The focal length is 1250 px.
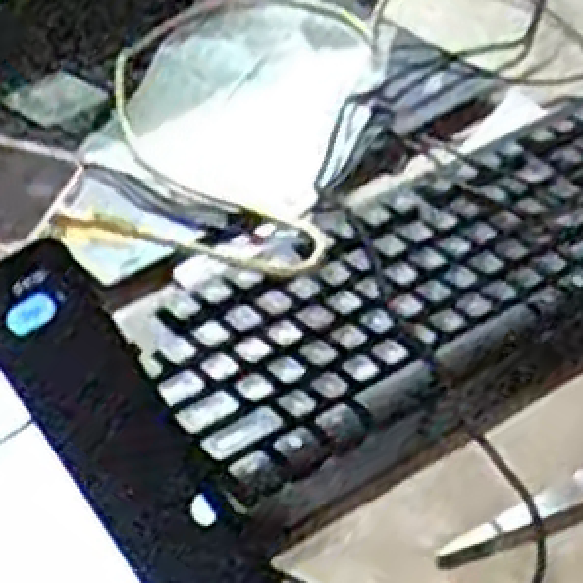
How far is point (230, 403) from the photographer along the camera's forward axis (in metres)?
0.560

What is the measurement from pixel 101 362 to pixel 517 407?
228mm

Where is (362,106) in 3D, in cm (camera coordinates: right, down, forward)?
(4.3, -11.1, 77.4)

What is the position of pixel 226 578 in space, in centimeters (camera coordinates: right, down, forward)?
(-2.3, 10.2, 44.0)

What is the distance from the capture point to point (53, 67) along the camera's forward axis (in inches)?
31.64

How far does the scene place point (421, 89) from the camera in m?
0.823

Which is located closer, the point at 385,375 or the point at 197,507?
the point at 197,507

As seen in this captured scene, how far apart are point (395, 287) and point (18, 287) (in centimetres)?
24.9

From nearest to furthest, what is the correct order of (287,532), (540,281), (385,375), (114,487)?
(114,487), (287,532), (385,375), (540,281)

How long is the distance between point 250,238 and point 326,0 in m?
0.274

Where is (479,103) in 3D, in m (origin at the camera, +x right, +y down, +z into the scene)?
(0.120, -0.119, 0.806)

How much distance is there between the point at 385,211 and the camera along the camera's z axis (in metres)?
0.675

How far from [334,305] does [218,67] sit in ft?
0.817

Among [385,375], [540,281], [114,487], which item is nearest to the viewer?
[114,487]

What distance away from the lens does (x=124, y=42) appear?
84.2 cm

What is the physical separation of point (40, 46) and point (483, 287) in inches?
13.38

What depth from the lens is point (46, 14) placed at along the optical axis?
81.1 centimetres

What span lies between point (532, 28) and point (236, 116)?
0.901 ft

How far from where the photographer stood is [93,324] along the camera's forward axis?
450mm

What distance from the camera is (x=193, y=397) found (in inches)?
22.04

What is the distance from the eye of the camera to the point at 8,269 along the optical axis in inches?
16.68

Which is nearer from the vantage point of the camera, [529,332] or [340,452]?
[340,452]

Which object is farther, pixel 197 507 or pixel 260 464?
pixel 260 464
